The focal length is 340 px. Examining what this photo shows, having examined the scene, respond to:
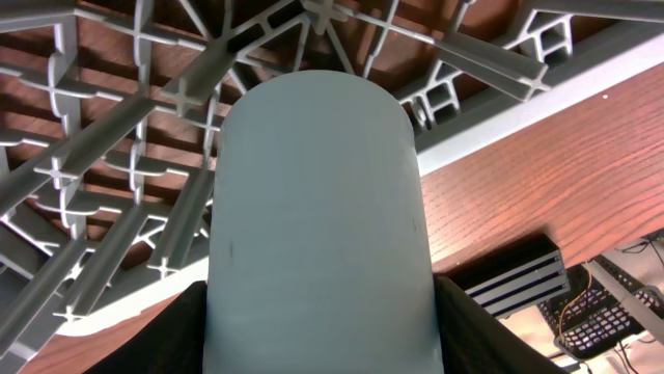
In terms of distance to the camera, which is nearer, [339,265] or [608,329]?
[339,265]

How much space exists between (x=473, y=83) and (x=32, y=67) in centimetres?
24.2

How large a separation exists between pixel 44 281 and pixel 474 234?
0.299 metres

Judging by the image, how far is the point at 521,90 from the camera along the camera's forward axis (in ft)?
0.392

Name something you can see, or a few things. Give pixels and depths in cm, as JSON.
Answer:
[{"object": "light blue cup", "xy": [315, 178], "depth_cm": 8.1}]

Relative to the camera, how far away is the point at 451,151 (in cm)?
20.1

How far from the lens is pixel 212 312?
0.083 metres

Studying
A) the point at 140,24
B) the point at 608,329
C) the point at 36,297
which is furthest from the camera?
the point at 608,329

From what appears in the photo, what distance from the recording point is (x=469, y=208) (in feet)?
0.866

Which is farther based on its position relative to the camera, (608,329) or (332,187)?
(608,329)

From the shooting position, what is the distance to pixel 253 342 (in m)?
0.072

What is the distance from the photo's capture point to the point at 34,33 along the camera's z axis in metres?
0.167

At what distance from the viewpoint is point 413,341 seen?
7.8 centimetres

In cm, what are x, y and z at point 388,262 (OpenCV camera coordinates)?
(1.4, 1.8, 8.0)

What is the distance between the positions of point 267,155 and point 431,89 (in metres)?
0.141

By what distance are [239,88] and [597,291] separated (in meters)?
1.707

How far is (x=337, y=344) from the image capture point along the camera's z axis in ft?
0.231

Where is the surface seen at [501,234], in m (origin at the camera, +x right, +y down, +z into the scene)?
(0.145, 0.041, 0.281)
